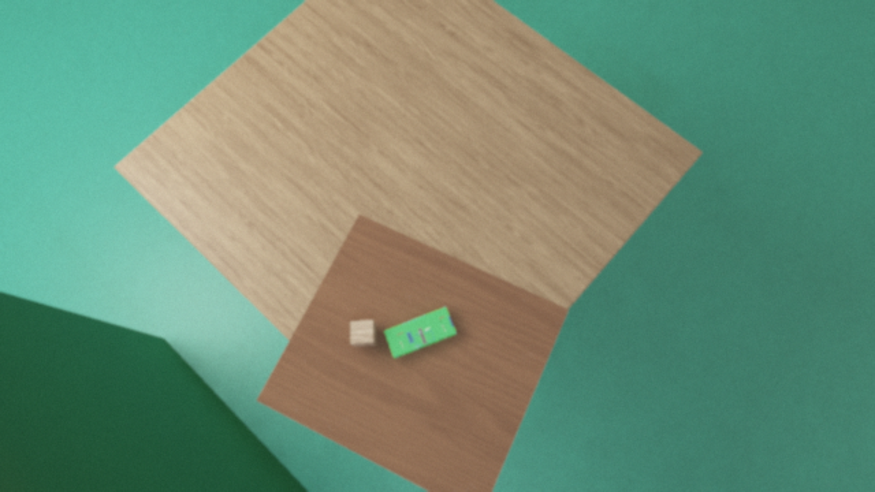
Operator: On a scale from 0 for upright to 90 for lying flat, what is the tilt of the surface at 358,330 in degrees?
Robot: around 90°
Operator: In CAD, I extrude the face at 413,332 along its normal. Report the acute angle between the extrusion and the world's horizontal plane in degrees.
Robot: around 90°
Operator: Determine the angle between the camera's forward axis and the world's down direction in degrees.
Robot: around 17°
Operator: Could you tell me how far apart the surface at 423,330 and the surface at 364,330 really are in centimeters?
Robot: around 10.5 cm
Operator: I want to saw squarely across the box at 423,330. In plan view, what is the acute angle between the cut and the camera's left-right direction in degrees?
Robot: around 73°
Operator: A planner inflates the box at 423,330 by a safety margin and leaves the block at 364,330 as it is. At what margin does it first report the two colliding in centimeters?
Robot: around 1.7 cm
